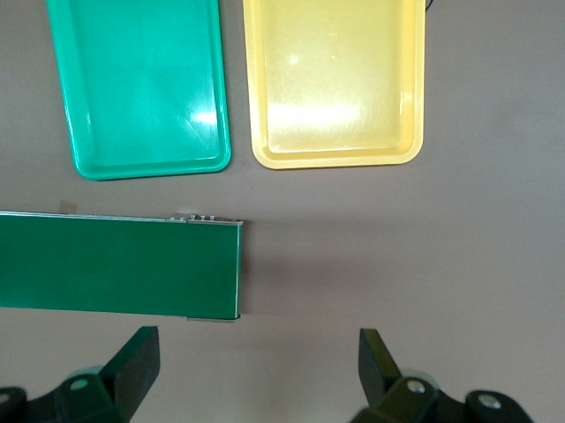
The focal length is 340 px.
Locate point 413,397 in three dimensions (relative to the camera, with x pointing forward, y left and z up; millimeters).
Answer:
(99, -38, -54)

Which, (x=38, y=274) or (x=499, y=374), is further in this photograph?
(x=499, y=374)

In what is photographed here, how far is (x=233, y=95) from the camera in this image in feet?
1.778

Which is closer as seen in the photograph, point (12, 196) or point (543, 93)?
point (543, 93)

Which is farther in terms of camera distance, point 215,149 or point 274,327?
point 274,327

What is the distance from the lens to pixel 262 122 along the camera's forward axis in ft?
1.775

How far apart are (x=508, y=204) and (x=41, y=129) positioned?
78.1cm

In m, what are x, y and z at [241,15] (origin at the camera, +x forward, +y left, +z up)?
(0.522, 0.067, 0.305)

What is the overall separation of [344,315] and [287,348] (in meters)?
0.119

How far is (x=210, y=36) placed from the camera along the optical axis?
52.3cm

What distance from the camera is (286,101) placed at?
0.543 metres

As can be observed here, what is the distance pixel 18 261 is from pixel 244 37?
0.489 metres

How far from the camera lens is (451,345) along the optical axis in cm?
60.6

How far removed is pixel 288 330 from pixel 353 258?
0.173 meters

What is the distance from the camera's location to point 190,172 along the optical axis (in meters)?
0.543

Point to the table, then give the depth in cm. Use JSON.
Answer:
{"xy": [256, 369], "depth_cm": 61.7}

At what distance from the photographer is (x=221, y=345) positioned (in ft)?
2.002

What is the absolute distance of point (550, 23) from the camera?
1.703 ft
